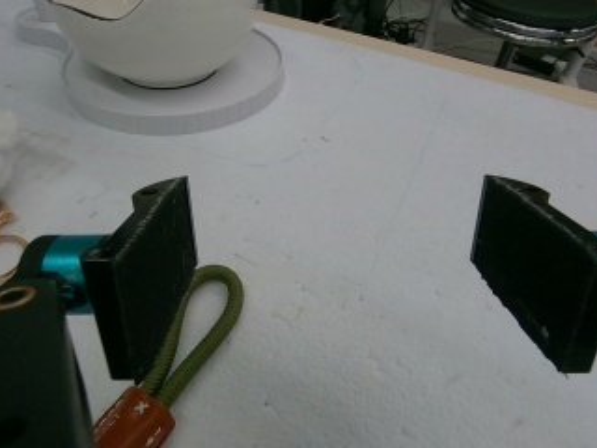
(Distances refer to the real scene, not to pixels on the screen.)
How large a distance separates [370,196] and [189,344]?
0.129 m

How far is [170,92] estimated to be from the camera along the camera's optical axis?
0.927 feet

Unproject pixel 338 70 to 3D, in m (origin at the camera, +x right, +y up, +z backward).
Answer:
(0.034, 0.132, -0.346)

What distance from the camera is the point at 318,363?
0.549ft

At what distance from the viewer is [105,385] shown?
0.158m

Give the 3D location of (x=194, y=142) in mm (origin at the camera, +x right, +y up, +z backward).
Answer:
(-68, 53, -266)

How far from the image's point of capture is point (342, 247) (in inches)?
8.28

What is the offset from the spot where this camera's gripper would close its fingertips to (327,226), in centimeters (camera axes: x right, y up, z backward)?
(0.6, 0.5, -10.7)

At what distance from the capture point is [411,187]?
0.245 m

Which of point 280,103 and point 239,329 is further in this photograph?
point 280,103

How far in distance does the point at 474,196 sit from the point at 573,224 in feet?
0.551

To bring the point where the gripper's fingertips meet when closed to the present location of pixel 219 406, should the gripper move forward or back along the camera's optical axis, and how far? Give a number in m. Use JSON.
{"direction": "forward", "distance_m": 0.042}

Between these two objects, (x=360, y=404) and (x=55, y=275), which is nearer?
(x=55, y=275)

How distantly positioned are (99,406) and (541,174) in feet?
0.895

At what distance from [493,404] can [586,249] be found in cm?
11.1

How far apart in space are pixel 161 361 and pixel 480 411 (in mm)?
127

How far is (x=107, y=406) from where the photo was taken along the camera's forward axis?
152 millimetres

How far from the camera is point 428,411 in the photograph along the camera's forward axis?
0.509ft

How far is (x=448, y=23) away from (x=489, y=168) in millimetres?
2213

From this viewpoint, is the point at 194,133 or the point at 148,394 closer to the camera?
the point at 148,394

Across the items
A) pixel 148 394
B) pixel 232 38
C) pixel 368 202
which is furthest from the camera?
pixel 232 38

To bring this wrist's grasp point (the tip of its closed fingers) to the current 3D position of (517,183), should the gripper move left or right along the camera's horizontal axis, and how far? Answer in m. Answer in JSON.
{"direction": "right", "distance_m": 0.044}

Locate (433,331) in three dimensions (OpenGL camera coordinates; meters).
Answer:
(0.060, -0.047, -0.179)

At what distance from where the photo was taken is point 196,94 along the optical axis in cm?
28.4

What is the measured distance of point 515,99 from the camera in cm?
32.3

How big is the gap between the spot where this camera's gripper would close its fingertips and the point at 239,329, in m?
0.083

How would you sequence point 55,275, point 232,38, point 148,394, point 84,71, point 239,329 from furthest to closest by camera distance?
point 84,71, point 232,38, point 239,329, point 148,394, point 55,275
